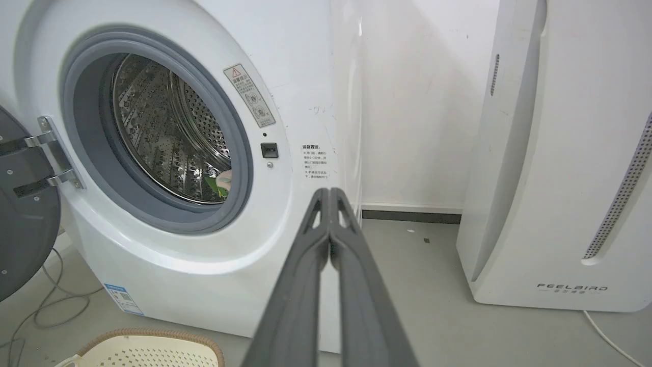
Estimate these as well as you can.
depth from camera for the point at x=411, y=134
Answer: around 0.796 m
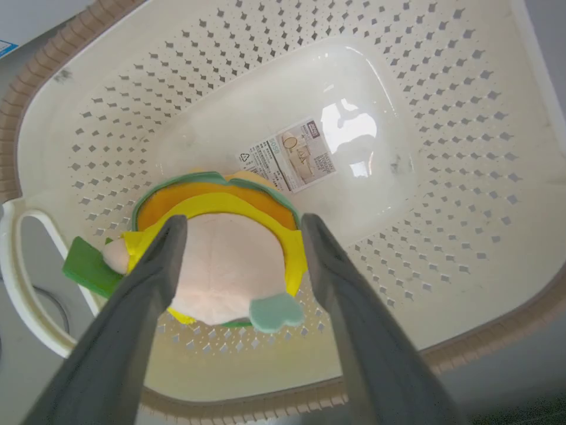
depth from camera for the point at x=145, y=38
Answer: around 0.163 m
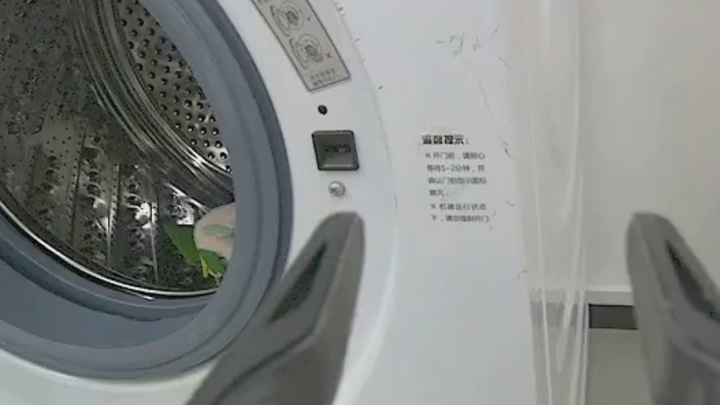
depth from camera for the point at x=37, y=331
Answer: around 0.526 m
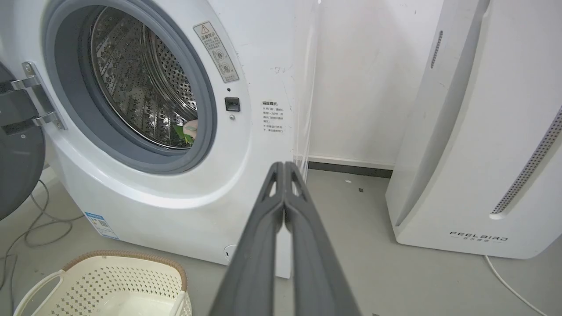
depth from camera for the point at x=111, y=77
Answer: around 0.511 m
